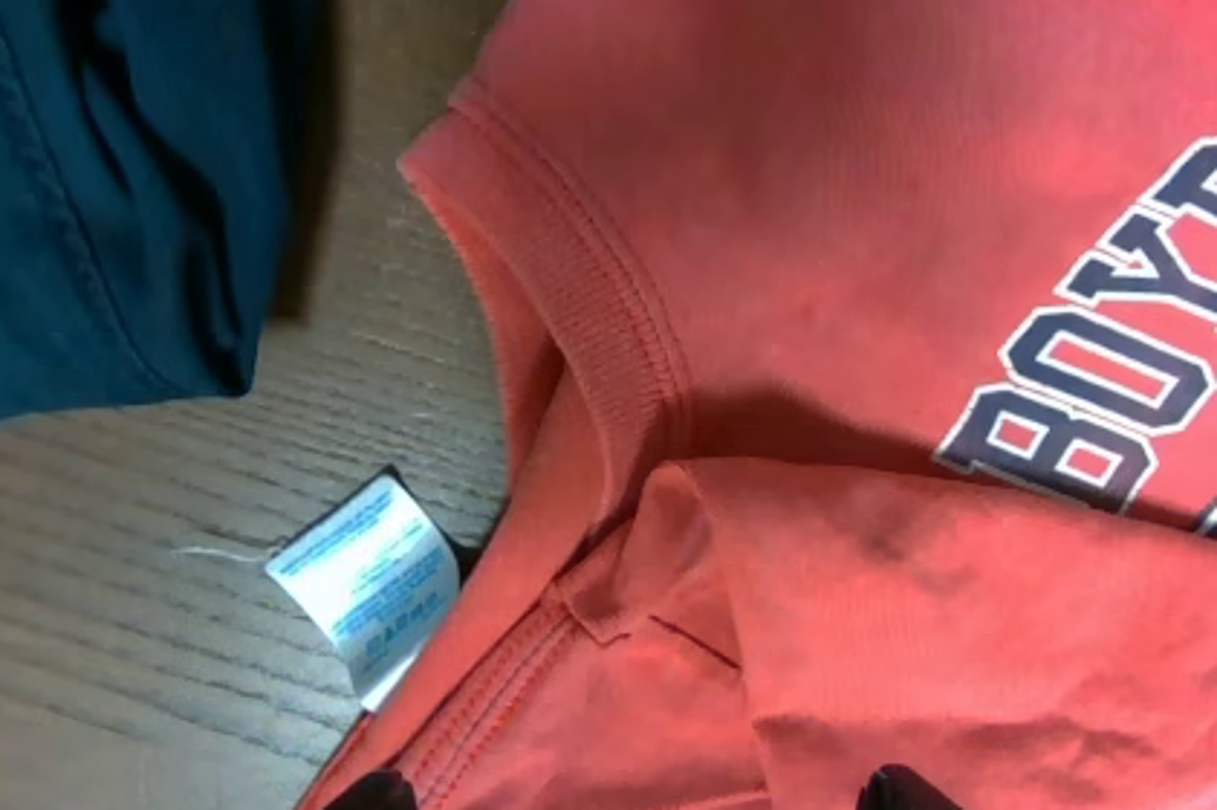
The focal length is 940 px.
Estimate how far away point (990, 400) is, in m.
0.192
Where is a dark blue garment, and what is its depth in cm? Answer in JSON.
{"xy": [18, 235], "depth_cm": 13.9}
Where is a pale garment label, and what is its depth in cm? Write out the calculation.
Pixel: (365, 571)
Opposite edges: (325, 632), (443, 542)
Span in pixels = sqrt((443 - 325)^2 + (632 - 542)^2) = 148 px
True span: about 3.1 cm
Depth = focal length * true span / span in pixels = 940 * 3.1 / 148 = 19.7 cm
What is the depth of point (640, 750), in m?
0.197
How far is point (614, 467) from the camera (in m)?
0.176
